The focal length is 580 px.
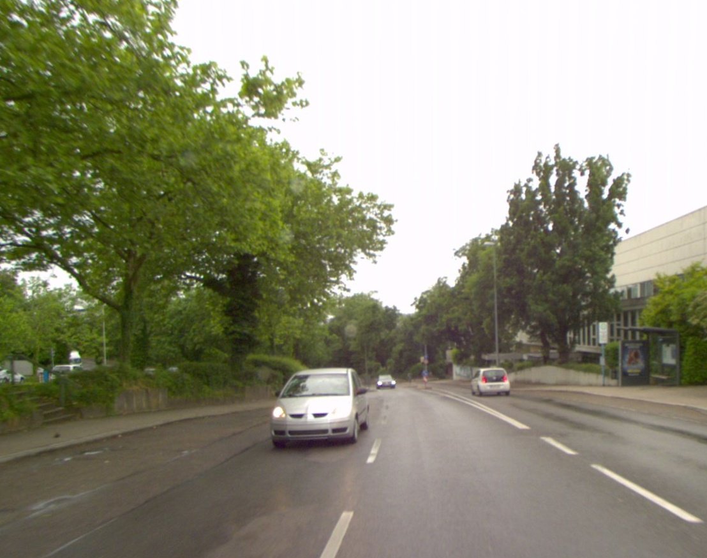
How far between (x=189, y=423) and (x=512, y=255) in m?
29.0

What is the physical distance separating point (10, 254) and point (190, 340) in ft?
174

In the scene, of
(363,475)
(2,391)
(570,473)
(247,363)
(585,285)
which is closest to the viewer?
(570,473)

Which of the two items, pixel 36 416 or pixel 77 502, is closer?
pixel 77 502

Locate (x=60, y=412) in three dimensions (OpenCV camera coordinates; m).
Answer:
(-7.88, 3.72, 16.60)

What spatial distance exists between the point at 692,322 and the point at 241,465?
690 inches

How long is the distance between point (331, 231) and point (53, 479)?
16718 millimetres

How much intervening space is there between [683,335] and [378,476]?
2185 cm

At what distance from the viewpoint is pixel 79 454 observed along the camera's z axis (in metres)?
12.2

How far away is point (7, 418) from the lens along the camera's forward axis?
1388 cm

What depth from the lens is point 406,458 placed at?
31.9 feet

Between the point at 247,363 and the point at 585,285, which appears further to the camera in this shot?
the point at 585,285

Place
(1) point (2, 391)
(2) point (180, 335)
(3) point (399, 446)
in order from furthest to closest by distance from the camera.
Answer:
1. (2) point (180, 335)
2. (1) point (2, 391)
3. (3) point (399, 446)

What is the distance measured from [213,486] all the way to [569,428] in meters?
8.43

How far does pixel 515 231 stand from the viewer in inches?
1553

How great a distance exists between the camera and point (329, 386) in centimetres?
1391

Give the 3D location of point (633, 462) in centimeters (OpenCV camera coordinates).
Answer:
(439, 284, 832)

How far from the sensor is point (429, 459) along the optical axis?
951cm

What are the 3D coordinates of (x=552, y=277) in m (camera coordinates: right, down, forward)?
(12.55, -0.14, 35.21)

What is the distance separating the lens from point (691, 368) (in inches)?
939

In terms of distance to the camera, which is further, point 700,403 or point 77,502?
point 700,403

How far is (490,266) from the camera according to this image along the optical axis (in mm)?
44685

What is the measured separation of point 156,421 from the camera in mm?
17744
